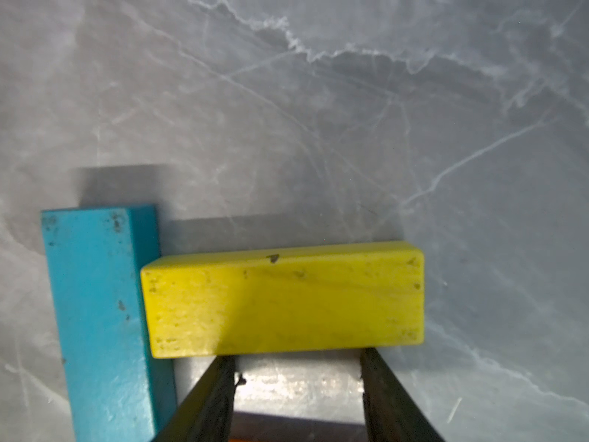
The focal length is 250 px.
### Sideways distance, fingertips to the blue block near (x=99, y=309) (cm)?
6.5 centimeters to the left

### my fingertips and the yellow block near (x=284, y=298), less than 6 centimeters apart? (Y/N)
Y

